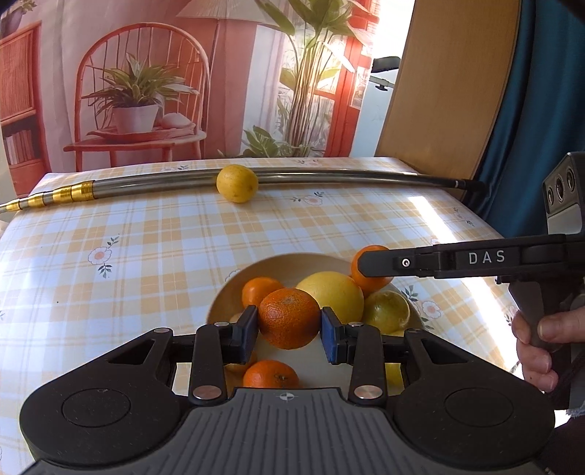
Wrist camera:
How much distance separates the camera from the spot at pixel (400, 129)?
0.705m
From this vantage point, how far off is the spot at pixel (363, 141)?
0.944m
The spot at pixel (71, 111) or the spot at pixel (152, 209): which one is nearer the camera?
The spot at pixel (152, 209)
